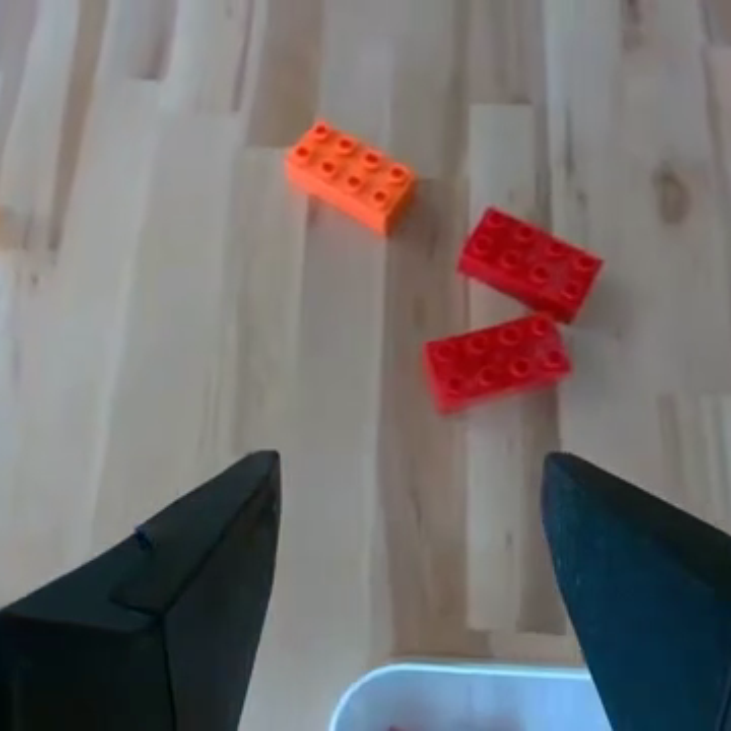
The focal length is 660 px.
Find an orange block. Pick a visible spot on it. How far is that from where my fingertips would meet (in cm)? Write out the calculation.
Where the fingertips would meet: pixel (423, 486), depth ~ 11.0 cm
Orange block: pixel (342, 171), depth ~ 34.2 cm
Ahead = object depth - fingertip depth = 34.2 - 11.0 = 23.2 cm
Right of the fingertips ~ -2.1 cm
Down from the fingertips ~ -12.3 cm
Straight-line distance = sqrt(ahead**2 + right**2 + down**2) = sqrt(23.2**2 + (-2.1)**2 + (-12.3)**2) = 26.3 cm
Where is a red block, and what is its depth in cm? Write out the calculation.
Pixel: (516, 256)
Opposite edges: (469, 236), (587, 293)
Span in the image = sqrt((587 - 469)**2 + (293 - 236)**2) = 131 px
True span ~ 6.3 cm
Distance = focal length * true span / span in the image = 660 * 6.3 / 131 = 31.7 cm
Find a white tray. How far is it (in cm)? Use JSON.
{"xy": [413, 697], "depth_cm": 29.1}
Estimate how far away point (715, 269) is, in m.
0.342
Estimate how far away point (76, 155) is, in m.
0.375
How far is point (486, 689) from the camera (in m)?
0.289
